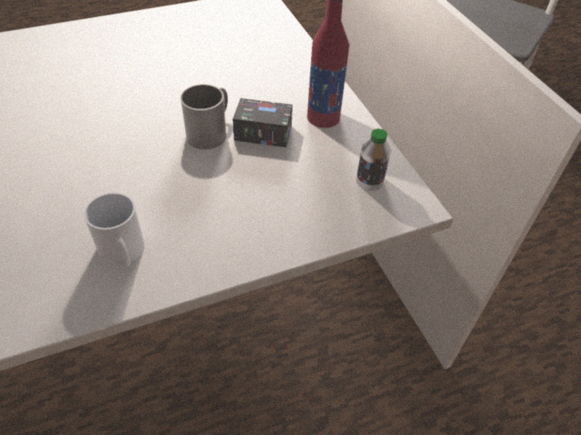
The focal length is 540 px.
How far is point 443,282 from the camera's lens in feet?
5.087

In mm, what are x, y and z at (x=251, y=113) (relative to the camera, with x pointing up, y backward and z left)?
(219, -1131, 82)

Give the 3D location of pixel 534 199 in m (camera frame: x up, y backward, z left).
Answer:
(0.037, -1.111, -0.504)

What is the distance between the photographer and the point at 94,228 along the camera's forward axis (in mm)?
871

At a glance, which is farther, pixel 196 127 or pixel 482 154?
pixel 482 154

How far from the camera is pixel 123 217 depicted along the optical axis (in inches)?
37.93

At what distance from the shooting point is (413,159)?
152.3 cm

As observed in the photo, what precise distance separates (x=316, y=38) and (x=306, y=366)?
1.021m

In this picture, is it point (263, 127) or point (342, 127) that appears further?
point (342, 127)

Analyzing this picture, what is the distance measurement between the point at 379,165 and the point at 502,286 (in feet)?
3.619

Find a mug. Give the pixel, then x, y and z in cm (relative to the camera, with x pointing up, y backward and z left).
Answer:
[205,121], at (19.4, -108.6, 17.2)

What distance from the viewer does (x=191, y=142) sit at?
1.140m

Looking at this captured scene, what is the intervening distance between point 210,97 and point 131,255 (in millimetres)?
396

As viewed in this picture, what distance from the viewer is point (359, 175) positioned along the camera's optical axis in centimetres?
106.6

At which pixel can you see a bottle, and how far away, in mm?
(373, 161), 1019 mm

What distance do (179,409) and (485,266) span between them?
95.3 centimetres

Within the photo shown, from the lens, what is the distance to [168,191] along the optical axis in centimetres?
105.8

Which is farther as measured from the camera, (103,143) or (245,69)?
(245,69)

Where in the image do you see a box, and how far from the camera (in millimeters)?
(262, 122), 1113 millimeters

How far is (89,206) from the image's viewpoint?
0.902m
